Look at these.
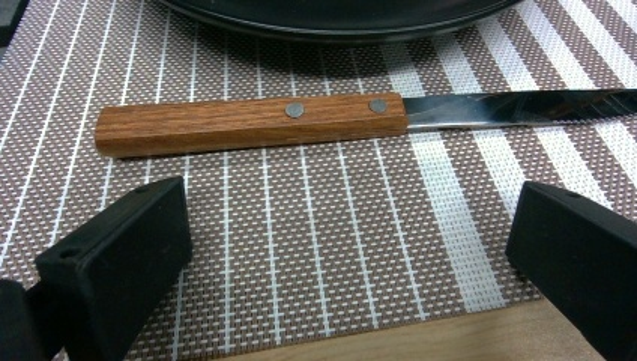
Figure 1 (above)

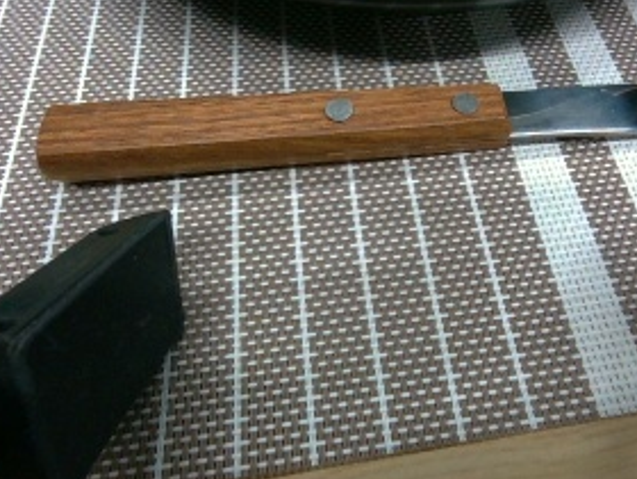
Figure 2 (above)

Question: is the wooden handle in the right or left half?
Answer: left

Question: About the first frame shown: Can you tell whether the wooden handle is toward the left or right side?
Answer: left

